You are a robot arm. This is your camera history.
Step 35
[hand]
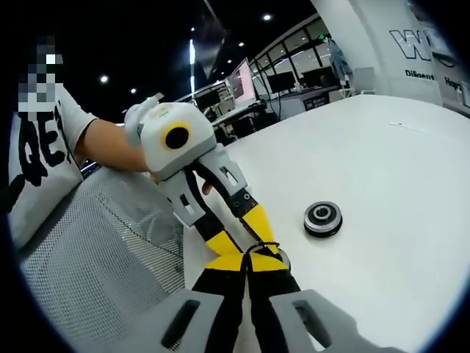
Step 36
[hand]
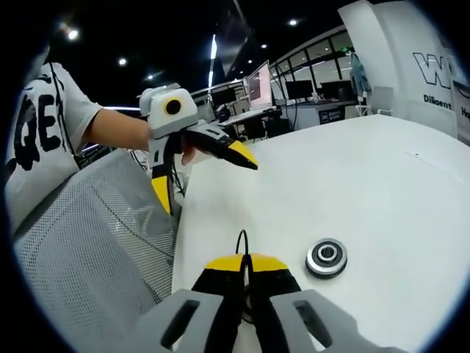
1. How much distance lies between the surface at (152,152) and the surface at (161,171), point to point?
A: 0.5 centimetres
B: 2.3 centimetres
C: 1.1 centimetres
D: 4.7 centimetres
D: 4.7 centimetres
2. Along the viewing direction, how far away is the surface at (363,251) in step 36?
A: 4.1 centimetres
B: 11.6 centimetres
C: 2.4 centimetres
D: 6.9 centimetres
B: 11.6 centimetres
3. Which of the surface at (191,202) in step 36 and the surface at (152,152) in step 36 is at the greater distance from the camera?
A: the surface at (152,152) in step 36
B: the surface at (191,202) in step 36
B: the surface at (191,202) in step 36
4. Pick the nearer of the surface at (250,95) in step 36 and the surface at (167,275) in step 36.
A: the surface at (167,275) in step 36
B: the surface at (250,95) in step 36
A: the surface at (167,275) in step 36
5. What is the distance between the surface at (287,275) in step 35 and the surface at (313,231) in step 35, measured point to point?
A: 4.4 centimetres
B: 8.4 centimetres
B: 8.4 centimetres
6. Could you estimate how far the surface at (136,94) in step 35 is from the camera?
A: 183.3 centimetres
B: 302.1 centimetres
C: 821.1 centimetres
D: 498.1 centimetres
B: 302.1 centimetres
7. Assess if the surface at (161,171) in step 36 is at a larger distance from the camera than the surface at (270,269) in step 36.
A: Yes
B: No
A: Yes
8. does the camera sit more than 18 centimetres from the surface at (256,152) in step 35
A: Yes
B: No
A: Yes
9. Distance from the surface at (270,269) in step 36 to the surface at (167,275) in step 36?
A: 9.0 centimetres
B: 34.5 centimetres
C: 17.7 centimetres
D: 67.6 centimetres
C: 17.7 centimetres
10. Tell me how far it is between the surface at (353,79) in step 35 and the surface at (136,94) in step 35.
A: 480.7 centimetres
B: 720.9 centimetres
A: 480.7 centimetres
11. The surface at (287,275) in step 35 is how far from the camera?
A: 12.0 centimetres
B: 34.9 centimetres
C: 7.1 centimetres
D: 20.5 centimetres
C: 7.1 centimetres
